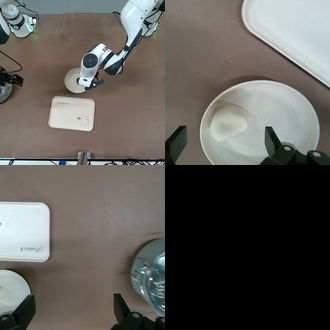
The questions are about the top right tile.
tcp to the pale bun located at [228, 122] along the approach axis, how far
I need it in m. 0.044 metres
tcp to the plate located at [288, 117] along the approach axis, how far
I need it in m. 0.067 metres
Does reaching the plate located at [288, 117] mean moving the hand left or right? right
